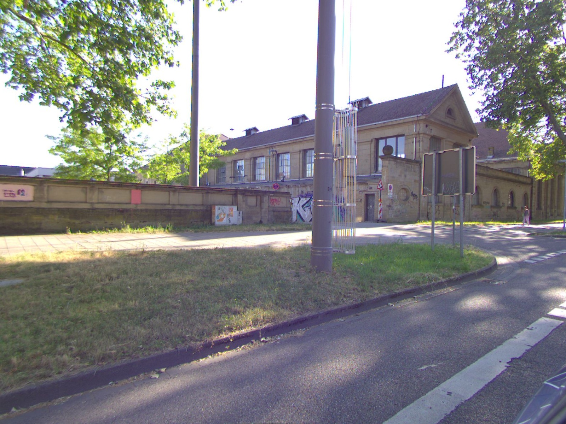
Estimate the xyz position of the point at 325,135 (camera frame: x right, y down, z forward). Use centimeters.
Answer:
(83, -146, 698)

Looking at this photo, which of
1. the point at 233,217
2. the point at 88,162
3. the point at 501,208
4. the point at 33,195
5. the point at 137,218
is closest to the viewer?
the point at 33,195

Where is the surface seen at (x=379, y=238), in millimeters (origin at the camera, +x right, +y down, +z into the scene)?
(3547, 933, 13078)

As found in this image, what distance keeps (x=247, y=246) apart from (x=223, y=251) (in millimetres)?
808

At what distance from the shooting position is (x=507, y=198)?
39.8 meters

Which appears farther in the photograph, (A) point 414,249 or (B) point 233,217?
(B) point 233,217

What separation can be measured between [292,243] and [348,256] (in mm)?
2687

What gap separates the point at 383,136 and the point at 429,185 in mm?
20784

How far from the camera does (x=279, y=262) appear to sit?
7.73 m

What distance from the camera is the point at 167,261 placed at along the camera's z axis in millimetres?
7302

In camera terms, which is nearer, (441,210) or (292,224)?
(292,224)

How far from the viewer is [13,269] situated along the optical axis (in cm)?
591

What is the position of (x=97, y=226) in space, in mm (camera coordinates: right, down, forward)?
(-6566, 483, 12232)

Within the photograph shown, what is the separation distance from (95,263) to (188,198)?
26.6 feet

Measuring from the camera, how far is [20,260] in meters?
6.36

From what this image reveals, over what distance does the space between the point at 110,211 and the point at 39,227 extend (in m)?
2.19

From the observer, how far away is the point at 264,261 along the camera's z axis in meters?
7.79

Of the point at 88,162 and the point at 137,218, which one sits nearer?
the point at 137,218

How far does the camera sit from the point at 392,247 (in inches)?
408

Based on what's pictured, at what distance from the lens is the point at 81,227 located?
11.9 meters

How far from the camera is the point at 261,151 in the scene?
42165mm

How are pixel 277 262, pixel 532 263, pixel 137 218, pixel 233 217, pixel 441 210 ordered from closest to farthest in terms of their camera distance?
pixel 277 262 → pixel 532 263 → pixel 137 218 → pixel 233 217 → pixel 441 210

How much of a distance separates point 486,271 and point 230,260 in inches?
231
